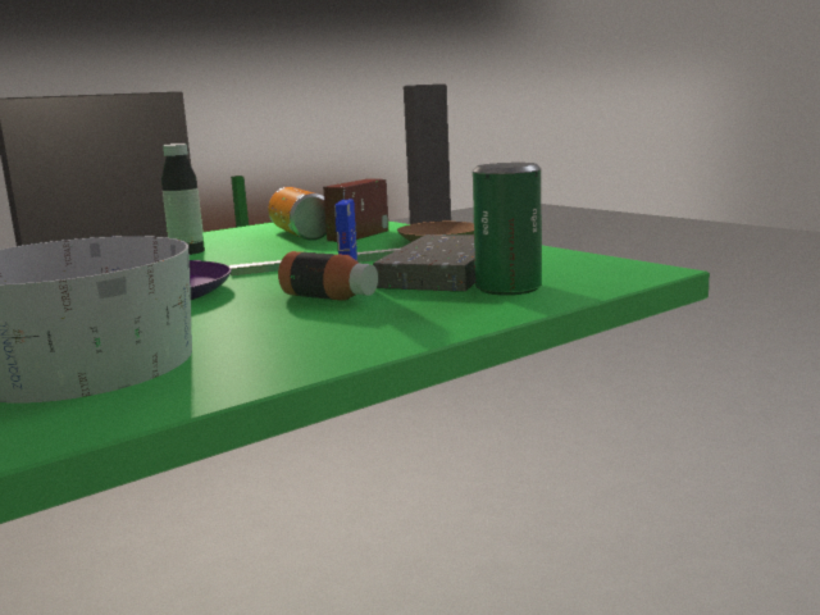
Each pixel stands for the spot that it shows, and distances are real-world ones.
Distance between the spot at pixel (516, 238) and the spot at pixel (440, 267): 9 cm
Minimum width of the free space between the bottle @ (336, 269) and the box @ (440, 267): 3 cm
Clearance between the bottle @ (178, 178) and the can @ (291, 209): 12 cm
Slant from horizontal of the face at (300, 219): 89°
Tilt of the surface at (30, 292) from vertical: 4°
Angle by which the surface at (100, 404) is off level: 0°
